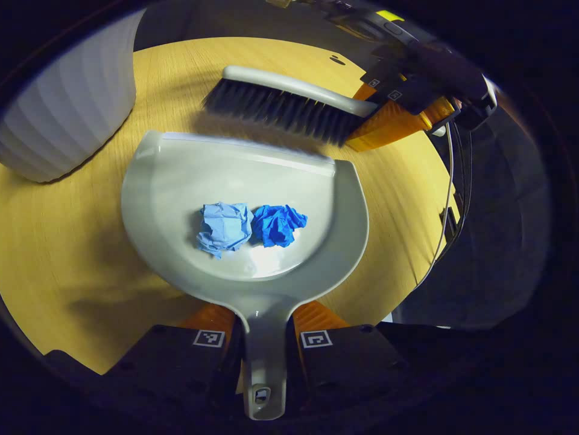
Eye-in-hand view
Question: gripper aperture needed for the dark blue paper ball, in metres? No need to be exact. Answer in JSON.
Answer: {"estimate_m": 0.04}

Question: How far is the small broom seen at (287, 99) to the grey dustpan seen at (178, 199), in metres? No need to be exact. Answer in JSON.
Answer: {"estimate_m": 0.13}

Question: From where this photo was taken, how far away is the grey dustpan, in metres? No need to be exact. Answer in JSON.
Answer: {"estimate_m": 0.14}

